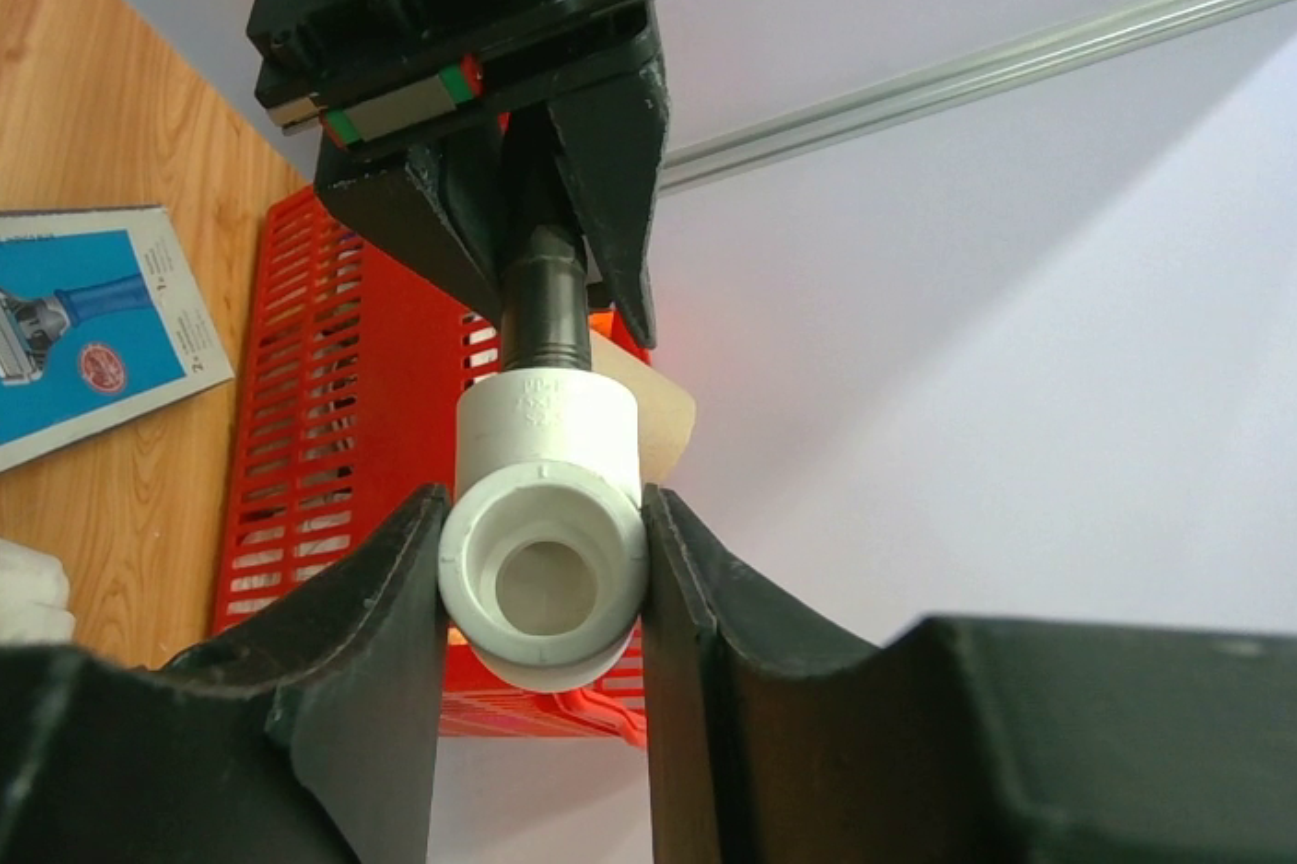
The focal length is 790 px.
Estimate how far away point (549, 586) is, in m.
0.139
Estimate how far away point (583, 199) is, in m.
0.156
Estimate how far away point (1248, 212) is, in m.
0.627
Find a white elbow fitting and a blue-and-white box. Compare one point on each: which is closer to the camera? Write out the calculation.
White elbow fitting: at (540, 537), depth ≈ 13.8 cm
Blue-and-white box: at (19, 330), depth ≈ 36.9 cm
Compare the depths: 13.8 < 36.9
Closer: white elbow fitting
